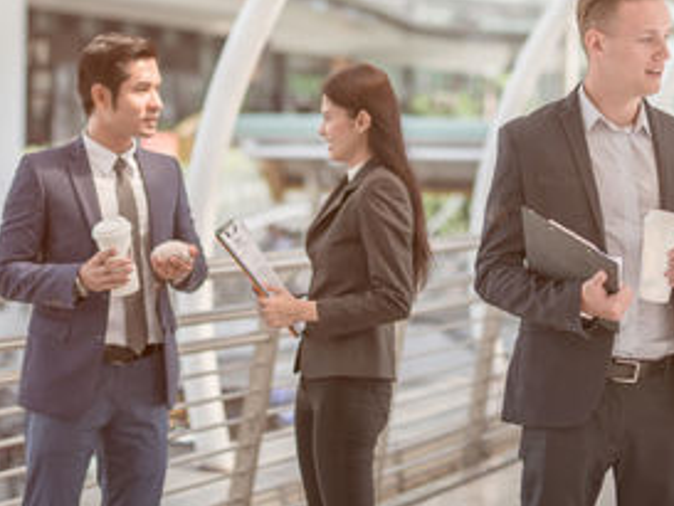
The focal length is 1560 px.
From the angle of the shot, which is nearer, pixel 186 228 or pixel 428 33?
pixel 186 228

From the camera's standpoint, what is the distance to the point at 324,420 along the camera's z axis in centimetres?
379

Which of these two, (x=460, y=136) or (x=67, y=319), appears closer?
(x=67, y=319)

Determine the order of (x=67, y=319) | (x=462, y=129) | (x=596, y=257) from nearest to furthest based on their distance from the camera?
(x=596, y=257), (x=67, y=319), (x=462, y=129)

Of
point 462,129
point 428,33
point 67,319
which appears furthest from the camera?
point 428,33

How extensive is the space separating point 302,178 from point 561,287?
3769cm

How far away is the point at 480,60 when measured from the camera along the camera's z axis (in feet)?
183

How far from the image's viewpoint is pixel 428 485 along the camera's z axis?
689cm

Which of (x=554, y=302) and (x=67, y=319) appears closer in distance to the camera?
(x=554, y=302)

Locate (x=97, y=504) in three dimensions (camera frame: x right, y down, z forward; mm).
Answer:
(-825, 870, 5484)

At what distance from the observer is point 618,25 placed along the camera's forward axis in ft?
10.3

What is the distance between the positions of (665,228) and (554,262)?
24 centimetres

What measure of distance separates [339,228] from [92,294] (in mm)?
611

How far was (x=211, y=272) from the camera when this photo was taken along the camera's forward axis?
4973mm

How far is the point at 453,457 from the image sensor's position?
7316 mm

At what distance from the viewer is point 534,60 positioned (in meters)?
8.92

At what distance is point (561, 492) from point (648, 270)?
51 cm

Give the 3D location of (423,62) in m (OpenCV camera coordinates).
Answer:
(3.04, -6.69, 54.65)

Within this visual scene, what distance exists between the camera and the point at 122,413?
12.4 ft

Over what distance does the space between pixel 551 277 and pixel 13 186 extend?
1.32 m

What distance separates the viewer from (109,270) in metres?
3.44

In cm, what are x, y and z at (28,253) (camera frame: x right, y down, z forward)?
(-71, 0, 368)

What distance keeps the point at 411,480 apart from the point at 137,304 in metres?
3.37
